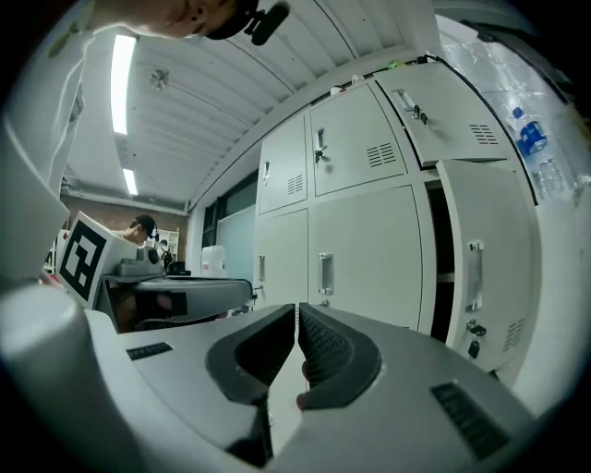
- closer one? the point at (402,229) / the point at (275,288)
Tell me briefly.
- Closer: the point at (402,229)
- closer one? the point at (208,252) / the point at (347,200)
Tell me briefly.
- Closer: the point at (347,200)
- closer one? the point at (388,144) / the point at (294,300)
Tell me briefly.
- Closer: the point at (388,144)
